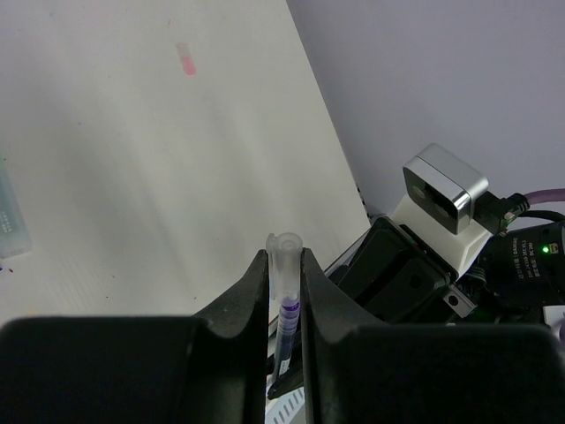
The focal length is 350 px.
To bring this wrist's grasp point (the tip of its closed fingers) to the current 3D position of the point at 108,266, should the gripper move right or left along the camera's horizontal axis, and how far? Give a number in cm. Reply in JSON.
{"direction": "left", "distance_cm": 17.8}

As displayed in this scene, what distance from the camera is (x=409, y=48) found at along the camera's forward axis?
615 mm

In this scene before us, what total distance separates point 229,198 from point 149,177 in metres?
0.11

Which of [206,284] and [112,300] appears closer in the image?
[112,300]

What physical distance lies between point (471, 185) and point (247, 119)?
393mm

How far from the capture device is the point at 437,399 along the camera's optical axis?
0.03 m

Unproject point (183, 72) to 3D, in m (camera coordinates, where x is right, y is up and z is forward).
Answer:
(-0.136, 0.184, 0.449)

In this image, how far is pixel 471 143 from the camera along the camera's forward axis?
2.017 feet

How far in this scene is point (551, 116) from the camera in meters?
0.54

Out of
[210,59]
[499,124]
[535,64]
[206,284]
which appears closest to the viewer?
[206,284]

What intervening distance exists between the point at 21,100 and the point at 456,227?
1.243 ft

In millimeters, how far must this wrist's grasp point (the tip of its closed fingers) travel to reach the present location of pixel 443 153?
113

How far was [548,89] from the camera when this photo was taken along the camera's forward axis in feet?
1.73

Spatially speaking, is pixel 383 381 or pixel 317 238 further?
pixel 317 238

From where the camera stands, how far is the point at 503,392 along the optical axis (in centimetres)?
3.0

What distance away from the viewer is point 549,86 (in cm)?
52.3

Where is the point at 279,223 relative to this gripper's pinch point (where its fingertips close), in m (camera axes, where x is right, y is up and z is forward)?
(-0.011, 0.004, 0.381)

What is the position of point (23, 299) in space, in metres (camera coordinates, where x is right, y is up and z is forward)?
(-0.225, -0.074, 0.292)

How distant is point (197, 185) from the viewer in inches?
17.13

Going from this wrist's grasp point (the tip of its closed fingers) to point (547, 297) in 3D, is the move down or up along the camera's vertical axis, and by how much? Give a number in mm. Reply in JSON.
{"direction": "down", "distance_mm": 37}

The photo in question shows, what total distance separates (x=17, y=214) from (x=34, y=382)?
1.120 ft

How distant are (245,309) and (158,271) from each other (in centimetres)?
32.7

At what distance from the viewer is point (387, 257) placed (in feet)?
0.71

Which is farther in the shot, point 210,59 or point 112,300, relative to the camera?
point 210,59

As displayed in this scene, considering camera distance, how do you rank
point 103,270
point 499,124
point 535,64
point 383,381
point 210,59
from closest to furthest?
point 383,381, point 103,270, point 210,59, point 535,64, point 499,124

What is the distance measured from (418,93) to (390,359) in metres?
0.69

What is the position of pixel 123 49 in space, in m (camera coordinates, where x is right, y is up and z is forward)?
(-0.190, 0.189, 0.395)
